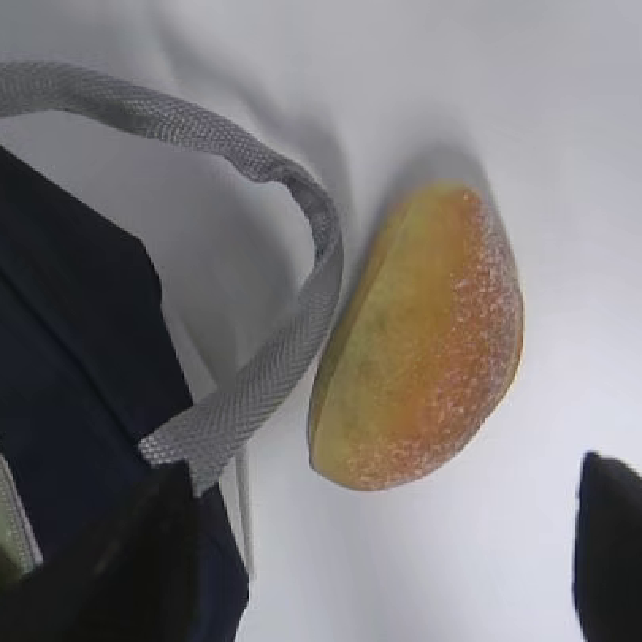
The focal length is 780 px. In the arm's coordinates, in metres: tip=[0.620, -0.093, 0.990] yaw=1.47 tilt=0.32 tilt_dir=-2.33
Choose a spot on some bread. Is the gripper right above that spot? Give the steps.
Bread: at (420, 360)
Spot straight below the gripper: (480, 334)
Gap right in the picture ≈ -0.019 m
Gap up in the picture ≈ -0.009 m
Picture right, in the arm's axes = (cos(yaw), sin(yaw)) = (cos(1.47), sin(1.47)) = (0.101, 0.995)
Picture up, in the arm's axes = (-sin(yaw), cos(yaw)) = (-0.995, 0.101)
Move = gap right × picture right + gap up × picture up = -0.019 × (0.101, 0.995) + (-0.009) × (-0.995, 0.101) = (0.007, -0.020) m
New position = tip + move = (0.620, -0.093) + (0.007, -0.020) = (0.627, -0.113) m
Length of the move = √(0.007² + (-0.020)²) = 0.021 m
Lined up (within 0.02 m)? 0.021 ≥ 0.02, so no
